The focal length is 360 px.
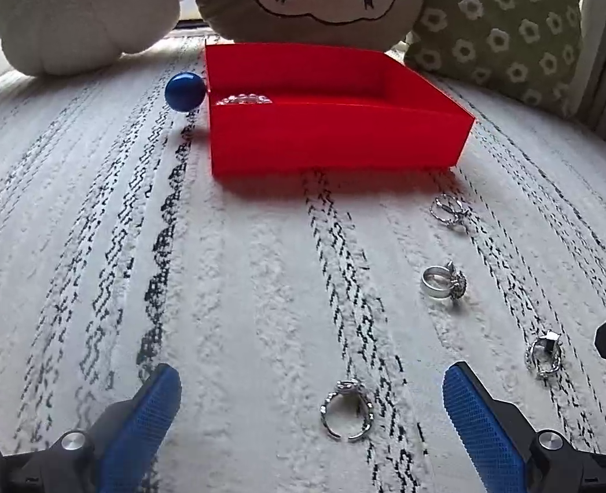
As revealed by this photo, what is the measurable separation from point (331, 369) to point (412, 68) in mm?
546

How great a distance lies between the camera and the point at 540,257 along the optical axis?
217 mm

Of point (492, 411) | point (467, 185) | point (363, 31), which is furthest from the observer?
point (363, 31)

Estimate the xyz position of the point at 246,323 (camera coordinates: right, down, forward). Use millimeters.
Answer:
(-25, 34, 156)

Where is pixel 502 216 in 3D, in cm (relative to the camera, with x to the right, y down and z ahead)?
(15.4, -2.5, 24.5)

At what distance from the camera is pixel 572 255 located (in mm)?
226

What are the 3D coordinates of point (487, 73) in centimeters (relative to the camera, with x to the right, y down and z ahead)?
(32.4, -31.2, 51.8)

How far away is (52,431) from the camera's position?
0.104 meters

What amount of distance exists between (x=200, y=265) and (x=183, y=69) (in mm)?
347

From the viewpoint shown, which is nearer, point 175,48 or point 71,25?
point 71,25

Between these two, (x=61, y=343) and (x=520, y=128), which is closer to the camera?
(x=61, y=343)

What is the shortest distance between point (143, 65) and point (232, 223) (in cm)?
37.2

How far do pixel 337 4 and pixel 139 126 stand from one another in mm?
320

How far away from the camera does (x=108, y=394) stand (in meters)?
0.121

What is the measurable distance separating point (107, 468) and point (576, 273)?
0.968ft

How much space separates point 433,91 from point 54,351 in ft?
1.108

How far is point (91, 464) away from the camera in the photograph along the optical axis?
0.189 feet

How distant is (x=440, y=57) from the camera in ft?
1.647

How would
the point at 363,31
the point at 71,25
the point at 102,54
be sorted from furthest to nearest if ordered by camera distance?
1. the point at 363,31
2. the point at 102,54
3. the point at 71,25

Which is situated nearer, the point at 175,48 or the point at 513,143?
the point at 513,143

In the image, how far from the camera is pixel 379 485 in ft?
0.356

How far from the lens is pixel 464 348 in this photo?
15.7 centimetres

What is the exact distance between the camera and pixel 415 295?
17.9 cm
